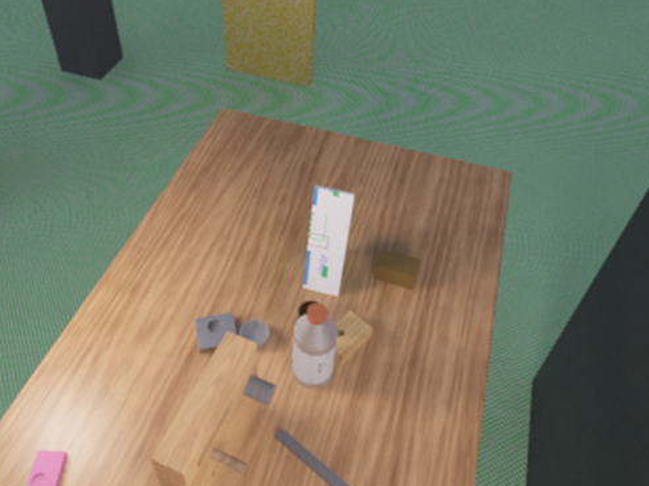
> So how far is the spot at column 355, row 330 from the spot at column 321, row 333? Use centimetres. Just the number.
15.0
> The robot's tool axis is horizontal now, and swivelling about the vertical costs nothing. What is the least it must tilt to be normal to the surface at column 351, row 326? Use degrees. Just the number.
89
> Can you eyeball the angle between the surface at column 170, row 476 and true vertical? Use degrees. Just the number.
0
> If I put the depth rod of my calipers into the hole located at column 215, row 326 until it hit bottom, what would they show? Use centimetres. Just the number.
1.1
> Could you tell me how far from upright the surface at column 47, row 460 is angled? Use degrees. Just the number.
90
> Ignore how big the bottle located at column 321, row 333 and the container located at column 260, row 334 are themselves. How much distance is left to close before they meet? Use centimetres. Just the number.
5.4
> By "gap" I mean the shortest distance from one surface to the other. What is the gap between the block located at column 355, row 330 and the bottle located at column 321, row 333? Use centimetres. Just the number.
0.7
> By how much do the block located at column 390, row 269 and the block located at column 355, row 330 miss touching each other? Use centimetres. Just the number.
10.5
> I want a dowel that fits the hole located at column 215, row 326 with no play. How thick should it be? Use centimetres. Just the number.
2.7
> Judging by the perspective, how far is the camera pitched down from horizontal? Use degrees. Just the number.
48
